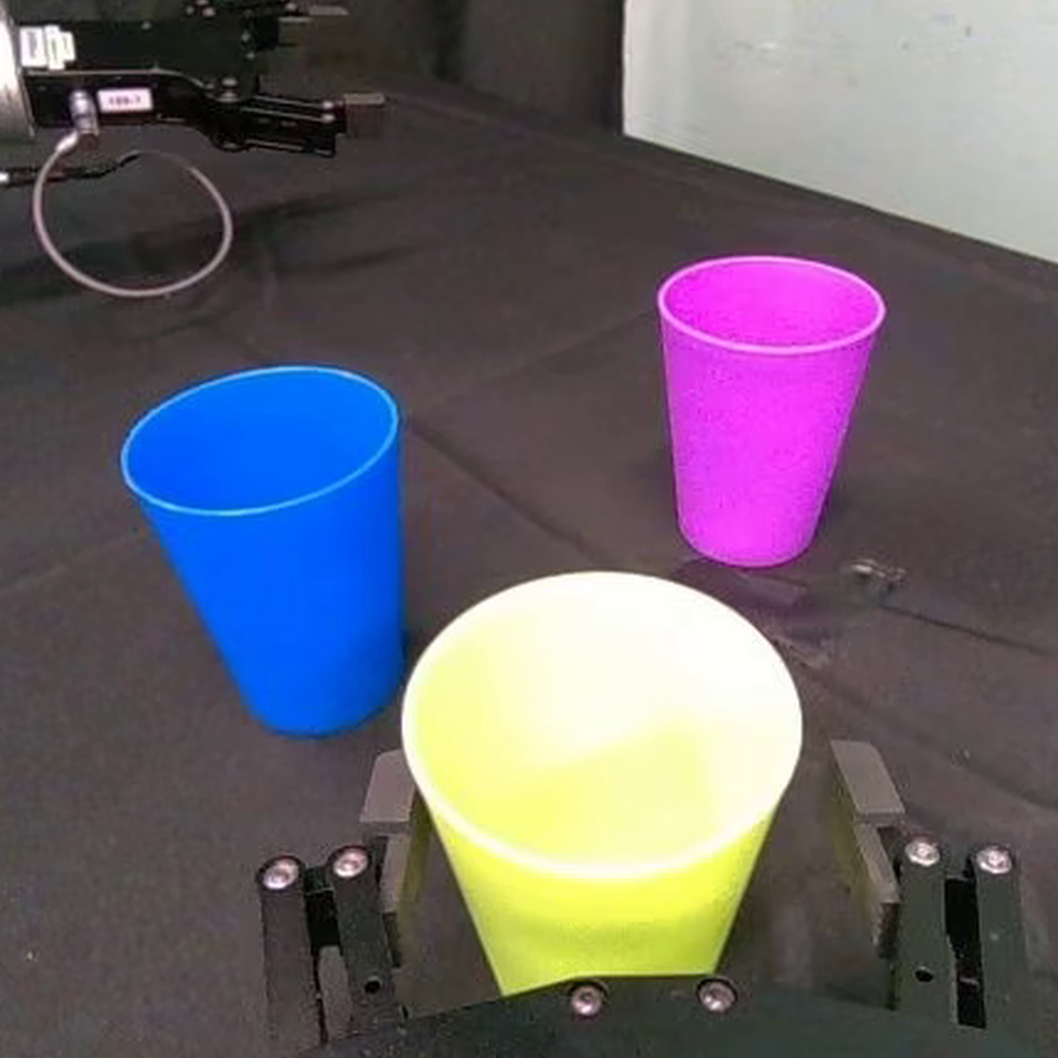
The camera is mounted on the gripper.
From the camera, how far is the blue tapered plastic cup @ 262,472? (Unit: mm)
261

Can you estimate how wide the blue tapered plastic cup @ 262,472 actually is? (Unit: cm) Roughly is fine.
5

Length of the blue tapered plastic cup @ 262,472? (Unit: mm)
93

